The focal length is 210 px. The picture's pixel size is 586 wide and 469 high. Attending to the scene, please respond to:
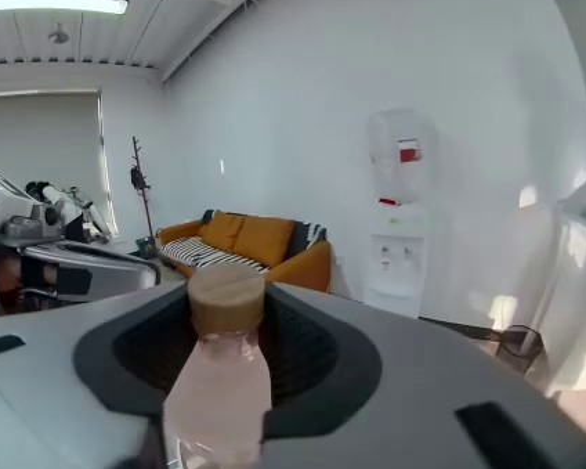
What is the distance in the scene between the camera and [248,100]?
1.574m

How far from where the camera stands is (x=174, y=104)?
223.0cm

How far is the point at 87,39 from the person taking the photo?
85.5 cm

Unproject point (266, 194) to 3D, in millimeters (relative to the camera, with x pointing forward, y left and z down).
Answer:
(1799, 228, -347)

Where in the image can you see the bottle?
(217, 389)

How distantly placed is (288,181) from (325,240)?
0.526m

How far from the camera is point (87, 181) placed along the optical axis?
1.825 m

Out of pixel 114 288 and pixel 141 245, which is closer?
pixel 114 288

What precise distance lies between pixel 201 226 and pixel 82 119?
7.505ft

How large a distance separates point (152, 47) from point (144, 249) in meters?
2.787

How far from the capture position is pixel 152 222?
8.309 feet

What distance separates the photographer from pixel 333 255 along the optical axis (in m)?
1.605

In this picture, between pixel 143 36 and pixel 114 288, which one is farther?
pixel 143 36

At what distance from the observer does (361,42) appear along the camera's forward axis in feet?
3.169

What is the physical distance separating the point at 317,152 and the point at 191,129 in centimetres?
177.3

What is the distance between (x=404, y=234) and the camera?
0.977 m

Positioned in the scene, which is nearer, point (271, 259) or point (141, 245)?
point (271, 259)

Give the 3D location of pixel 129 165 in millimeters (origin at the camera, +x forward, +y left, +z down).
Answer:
(2125, 2199, -870)
